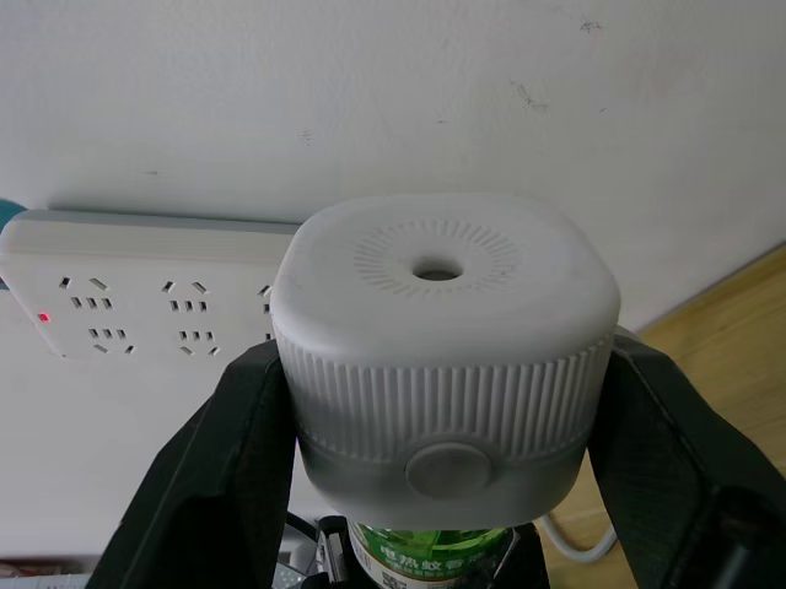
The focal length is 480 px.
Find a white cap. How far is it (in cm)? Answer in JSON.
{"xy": [443, 322], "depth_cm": 6.8}
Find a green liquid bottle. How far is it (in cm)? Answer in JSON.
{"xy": [402, 558], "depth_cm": 9.8}
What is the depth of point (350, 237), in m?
0.091
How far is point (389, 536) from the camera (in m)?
0.094
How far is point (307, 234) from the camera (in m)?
0.092
